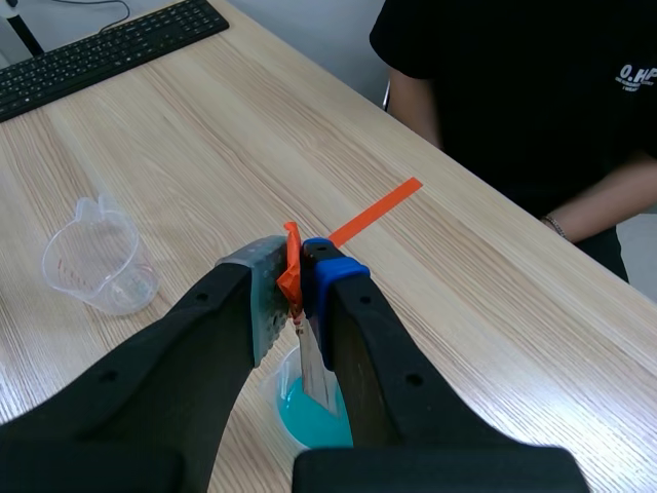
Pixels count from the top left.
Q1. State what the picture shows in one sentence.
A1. A robot-style gripper holds a thin strip over a container with turquoise contents on a wooden table, with a person seated nearby.

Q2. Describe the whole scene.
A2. A black gripper reaches over a light wood-grain table, holding a thin strip with orange material at its top above a clear container with something turquoise in it. A clear cup with a spout, an orange strip and a black keyboard are also on the table. A person in a black T-shirt sits at the far side.

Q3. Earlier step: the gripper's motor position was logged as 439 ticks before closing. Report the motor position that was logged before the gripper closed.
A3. The logged motor position was 439 ticks.

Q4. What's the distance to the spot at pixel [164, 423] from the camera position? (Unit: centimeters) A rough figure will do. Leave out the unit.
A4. 7

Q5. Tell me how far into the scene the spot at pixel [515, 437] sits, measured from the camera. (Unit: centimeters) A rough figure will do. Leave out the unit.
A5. 37

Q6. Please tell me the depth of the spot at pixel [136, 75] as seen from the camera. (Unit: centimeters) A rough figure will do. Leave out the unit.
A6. 68

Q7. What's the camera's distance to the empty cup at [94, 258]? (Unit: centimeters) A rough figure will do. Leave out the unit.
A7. 45

